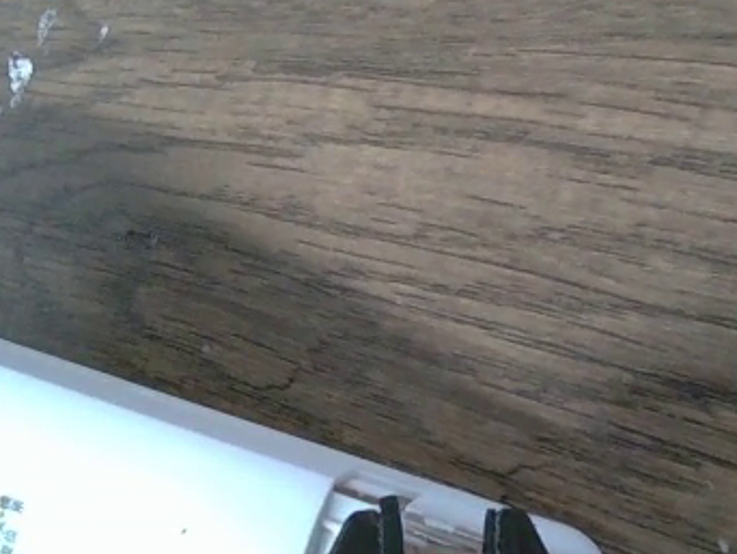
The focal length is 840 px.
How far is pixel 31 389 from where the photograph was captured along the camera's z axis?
0.122 metres

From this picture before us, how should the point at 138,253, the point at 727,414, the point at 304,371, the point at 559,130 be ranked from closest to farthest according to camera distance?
1. the point at 727,414
2. the point at 559,130
3. the point at 304,371
4. the point at 138,253

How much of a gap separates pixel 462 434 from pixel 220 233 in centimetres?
6.6

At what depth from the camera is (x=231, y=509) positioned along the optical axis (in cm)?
10.8

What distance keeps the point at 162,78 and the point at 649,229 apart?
115 millimetres

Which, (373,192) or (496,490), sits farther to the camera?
(373,192)

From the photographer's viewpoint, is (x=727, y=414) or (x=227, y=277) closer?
(x=727, y=414)

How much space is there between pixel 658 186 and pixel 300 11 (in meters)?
0.082

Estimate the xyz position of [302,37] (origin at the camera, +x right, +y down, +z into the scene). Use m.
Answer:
(-0.012, -0.046, 0.161)

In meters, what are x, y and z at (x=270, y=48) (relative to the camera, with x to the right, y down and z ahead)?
(-0.019, -0.045, 0.166)

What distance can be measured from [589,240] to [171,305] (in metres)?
0.087

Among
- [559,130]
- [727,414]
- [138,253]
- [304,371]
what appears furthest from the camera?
[138,253]

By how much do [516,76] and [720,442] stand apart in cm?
6.4

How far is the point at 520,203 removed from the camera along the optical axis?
0.126m

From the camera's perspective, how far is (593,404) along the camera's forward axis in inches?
4.47

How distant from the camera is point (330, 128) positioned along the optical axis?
0.153m

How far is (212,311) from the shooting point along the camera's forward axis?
0.532ft

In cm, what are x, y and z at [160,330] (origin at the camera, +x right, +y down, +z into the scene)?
(-4.0, 1.0, 17.0)

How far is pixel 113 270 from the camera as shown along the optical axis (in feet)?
0.599

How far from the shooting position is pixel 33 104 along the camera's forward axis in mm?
213

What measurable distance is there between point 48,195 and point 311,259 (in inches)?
3.29

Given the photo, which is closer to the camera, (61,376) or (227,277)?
(61,376)

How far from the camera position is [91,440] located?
0.382 feet
